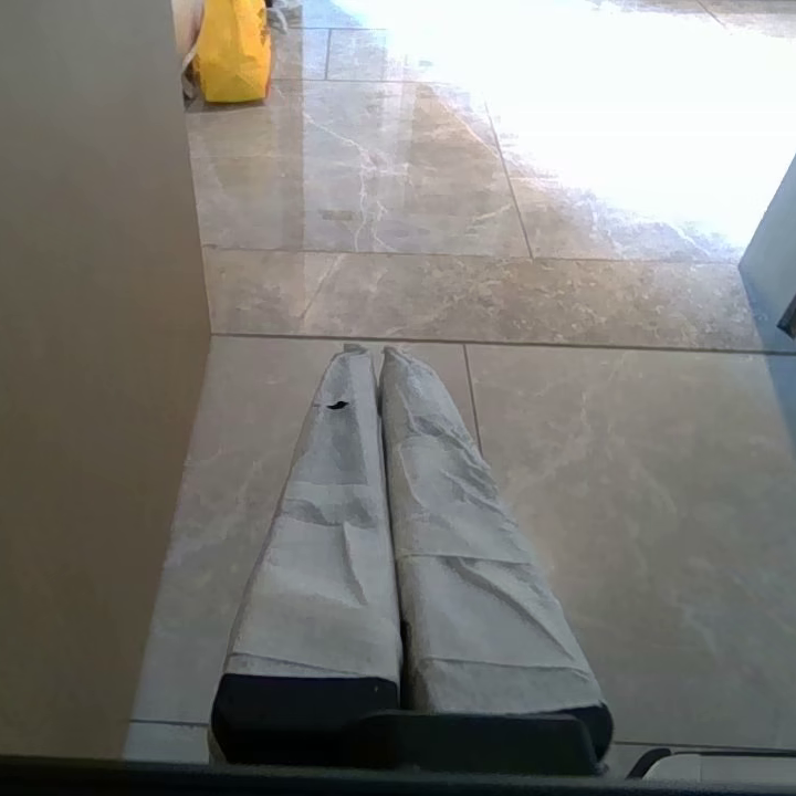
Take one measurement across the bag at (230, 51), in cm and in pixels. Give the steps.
Real size ≈ 18.0 cm
Edges: (197, 51), (271, 51)
Size in the image = 271 - 197 = 74 px
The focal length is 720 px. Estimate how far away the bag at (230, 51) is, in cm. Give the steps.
Distance from the camera = focal length * real size / size in the image = 720 * 18.0 / 74 = 175.1 cm
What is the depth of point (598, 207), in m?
1.44
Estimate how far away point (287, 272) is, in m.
1.27
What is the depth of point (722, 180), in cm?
152.7
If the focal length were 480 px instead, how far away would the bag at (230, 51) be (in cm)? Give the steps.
Distance from the camera = focal length * real size / size in the image = 480 * 18.0 / 74 = 116.8 cm
